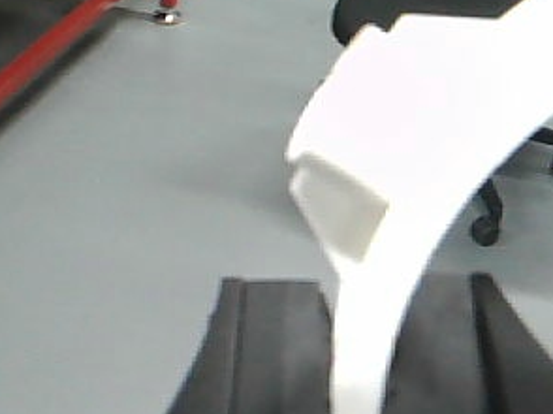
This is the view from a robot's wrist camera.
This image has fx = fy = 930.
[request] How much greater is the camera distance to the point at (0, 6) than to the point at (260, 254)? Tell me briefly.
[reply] Estimated 0.73m.
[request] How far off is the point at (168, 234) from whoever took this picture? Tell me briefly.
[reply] Estimated at 1.88m.
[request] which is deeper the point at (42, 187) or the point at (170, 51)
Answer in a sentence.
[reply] The more distant is the point at (170, 51).
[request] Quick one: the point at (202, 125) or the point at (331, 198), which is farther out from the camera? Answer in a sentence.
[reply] The point at (202, 125) is more distant.
